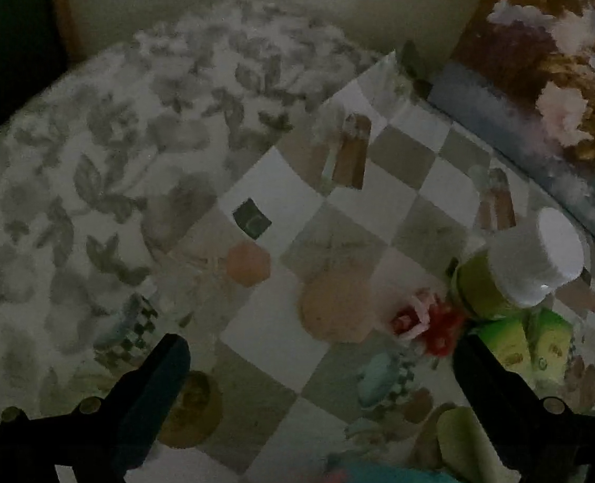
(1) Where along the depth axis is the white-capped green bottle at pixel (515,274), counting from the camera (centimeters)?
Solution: 16.9
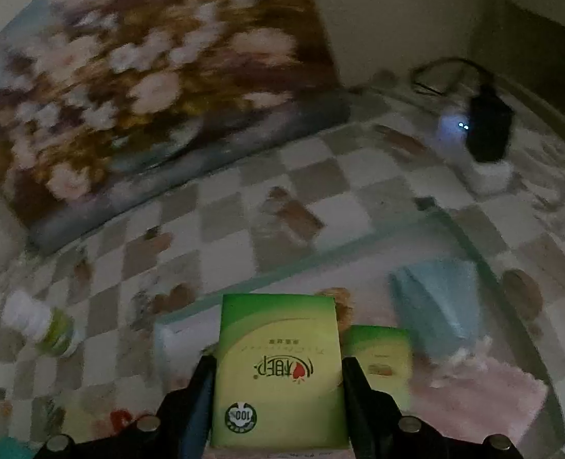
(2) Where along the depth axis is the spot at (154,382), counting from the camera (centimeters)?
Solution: 27.1
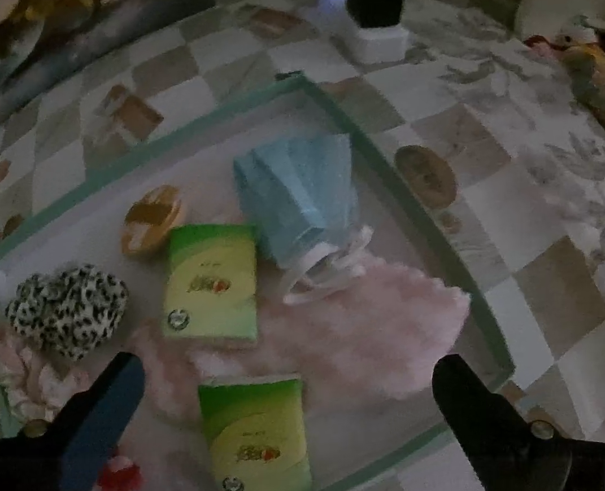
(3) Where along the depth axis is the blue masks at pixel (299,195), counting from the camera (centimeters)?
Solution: 17.8
